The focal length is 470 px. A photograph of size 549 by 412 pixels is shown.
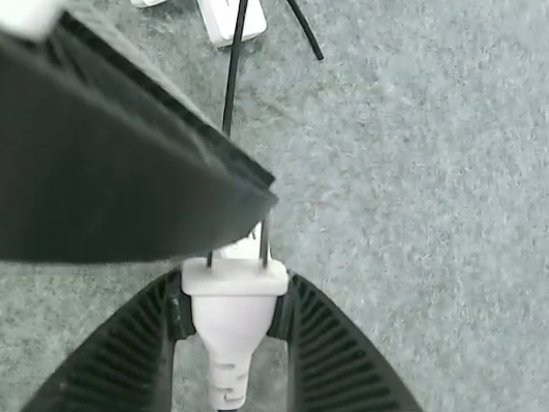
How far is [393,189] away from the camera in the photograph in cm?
34.0

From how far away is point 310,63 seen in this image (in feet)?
1.02

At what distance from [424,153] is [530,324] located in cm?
17.2

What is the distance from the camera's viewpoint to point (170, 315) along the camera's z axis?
0.377 feet

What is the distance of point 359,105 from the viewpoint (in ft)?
1.08

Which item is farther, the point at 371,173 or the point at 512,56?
the point at 512,56

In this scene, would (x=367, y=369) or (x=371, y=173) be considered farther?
(x=371, y=173)

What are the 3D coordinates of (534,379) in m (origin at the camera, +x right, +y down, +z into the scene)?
(0.211, 0.141, 0.395)

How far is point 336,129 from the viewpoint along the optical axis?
320 millimetres

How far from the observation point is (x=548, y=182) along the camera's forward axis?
0.42 metres

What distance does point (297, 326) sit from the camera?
0.11 m

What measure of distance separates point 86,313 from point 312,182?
159 millimetres

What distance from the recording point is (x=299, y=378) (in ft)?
0.31

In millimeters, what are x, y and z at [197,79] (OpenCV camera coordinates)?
(-46, -76, 278)

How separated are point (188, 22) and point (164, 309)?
0.21 metres

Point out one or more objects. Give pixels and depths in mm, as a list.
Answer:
- plug (231,305): 123 mm
